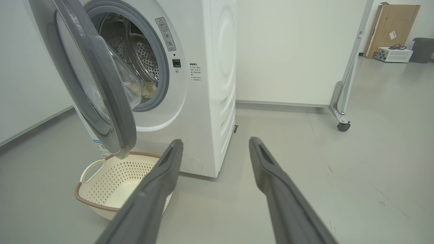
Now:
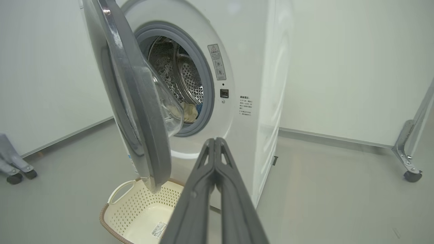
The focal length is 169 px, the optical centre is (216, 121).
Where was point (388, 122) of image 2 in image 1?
[323, 85]
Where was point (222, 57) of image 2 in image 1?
[170, 29]
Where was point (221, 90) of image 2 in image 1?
[173, 60]
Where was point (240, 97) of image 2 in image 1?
[190, 64]
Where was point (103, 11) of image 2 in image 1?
out of view
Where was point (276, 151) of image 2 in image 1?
[236, 121]
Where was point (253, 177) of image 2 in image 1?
[211, 135]
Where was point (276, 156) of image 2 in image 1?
[236, 125]
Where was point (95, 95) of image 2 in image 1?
[44, 87]
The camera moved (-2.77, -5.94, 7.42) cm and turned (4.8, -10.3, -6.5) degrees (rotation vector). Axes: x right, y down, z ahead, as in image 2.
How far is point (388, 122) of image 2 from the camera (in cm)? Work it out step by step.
Match in image 1: (323, 85)
Lens distortion: too large to triangulate
Depth by eye ≈ 82.7 cm
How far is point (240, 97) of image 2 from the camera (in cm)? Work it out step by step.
Match in image 1: (190, 64)
Lens distortion: small
Corrected for the turn = (190, 64) rotated by (-4.8, 10.3, 6.5) degrees = (226, 79)
Disparity in y = 79 - 97 = -18 px
Pixels from centre = 79 - 121 = -42 px
Depth = (focal length · move down - pixels from centre · move ahead) / disparity = (169 · (-5.94) - (-42) · 7.42) / (-18) = (-1003.86 - (-311.64)) / (-18) = -692.22 / (-18) = 38.5 cm
